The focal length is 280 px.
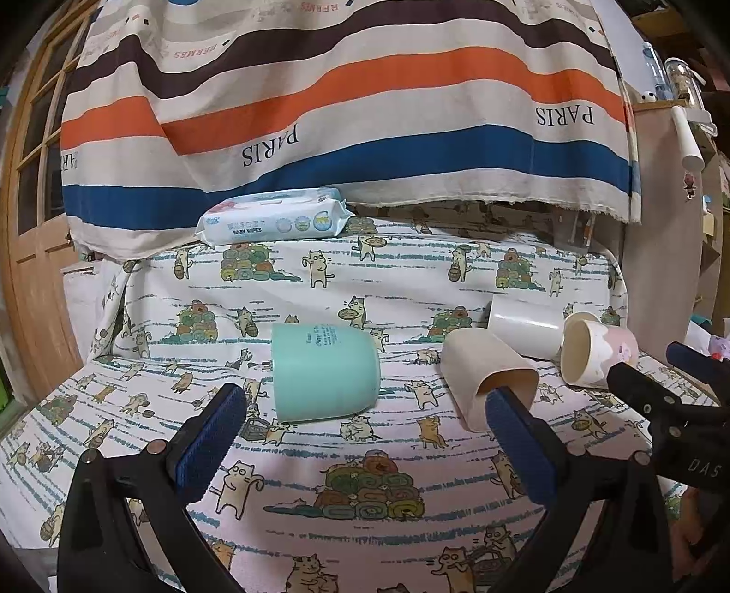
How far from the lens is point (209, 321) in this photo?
0.37m

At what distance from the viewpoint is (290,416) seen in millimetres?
214

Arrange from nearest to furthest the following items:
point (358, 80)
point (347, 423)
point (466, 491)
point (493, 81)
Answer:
point (466, 491)
point (347, 423)
point (493, 81)
point (358, 80)

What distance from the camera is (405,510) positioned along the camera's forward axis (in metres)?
0.15

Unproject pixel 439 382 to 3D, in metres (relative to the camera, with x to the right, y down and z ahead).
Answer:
(0.086, 0.099, 0.308)

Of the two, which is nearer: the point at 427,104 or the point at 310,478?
the point at 310,478

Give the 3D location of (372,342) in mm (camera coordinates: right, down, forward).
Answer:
(7, 40, 245)

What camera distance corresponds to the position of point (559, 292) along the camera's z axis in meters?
0.41

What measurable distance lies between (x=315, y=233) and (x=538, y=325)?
319 millimetres

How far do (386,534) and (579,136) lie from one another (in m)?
0.55

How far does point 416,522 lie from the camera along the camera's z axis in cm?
14.0

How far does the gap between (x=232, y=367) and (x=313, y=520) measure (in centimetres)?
24.0

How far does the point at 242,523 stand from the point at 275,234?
32.1cm

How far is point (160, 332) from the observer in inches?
14.21

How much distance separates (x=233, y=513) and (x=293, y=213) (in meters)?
0.33

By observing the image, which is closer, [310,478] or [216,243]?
[310,478]

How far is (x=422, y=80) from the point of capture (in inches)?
12.70

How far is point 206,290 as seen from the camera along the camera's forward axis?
0.35 metres

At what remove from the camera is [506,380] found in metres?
0.23

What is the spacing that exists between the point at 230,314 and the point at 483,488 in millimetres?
368

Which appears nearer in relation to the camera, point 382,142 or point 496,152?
point 496,152

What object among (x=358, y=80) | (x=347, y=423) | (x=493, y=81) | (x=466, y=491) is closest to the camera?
(x=466, y=491)

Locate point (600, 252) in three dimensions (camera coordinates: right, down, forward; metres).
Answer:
(0.475, -0.092, 0.421)
